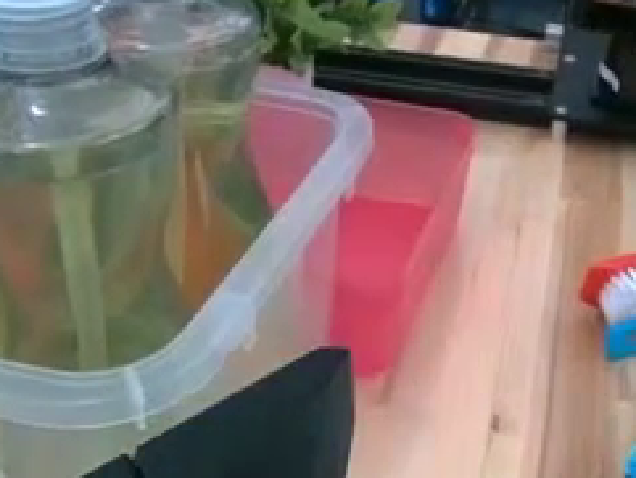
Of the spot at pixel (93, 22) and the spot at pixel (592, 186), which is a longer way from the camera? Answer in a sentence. Comparing how far the spot at pixel (93, 22) and the spot at pixel (592, 186) are from the camera, the farther is the spot at pixel (592, 186).
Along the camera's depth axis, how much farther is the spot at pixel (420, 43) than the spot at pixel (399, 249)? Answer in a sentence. The spot at pixel (420, 43) is farther from the camera than the spot at pixel (399, 249) by 11.3 inches.
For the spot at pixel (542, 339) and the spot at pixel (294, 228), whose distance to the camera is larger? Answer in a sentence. Of the spot at pixel (542, 339) and the spot at pixel (294, 228), the more remote from the camera is the spot at pixel (542, 339).
